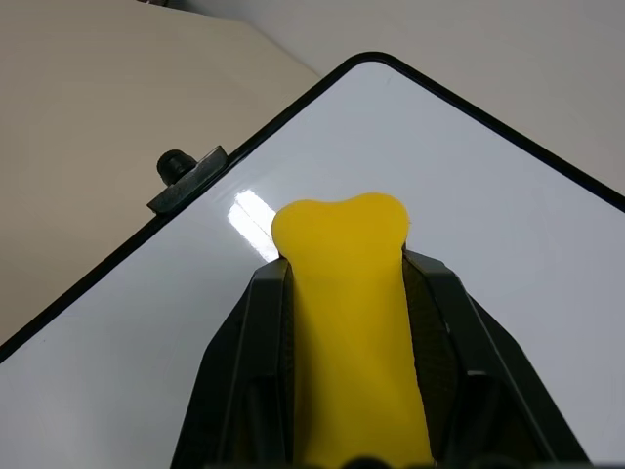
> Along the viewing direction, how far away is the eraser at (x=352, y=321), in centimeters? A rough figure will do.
9
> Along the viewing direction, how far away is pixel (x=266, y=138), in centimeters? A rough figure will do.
13
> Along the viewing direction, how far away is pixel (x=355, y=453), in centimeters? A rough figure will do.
8
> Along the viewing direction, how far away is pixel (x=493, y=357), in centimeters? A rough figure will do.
6
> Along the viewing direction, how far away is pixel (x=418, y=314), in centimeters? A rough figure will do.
8
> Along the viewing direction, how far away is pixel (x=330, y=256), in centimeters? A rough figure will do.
10
